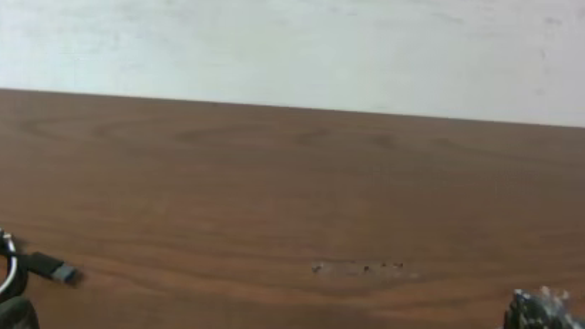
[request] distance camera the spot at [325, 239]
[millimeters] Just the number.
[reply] 387
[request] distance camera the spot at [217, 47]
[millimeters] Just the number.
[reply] 589
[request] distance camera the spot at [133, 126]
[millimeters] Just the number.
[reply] 549
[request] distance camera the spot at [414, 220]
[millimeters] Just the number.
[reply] 420
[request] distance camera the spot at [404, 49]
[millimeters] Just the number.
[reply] 583
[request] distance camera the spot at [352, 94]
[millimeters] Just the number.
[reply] 615
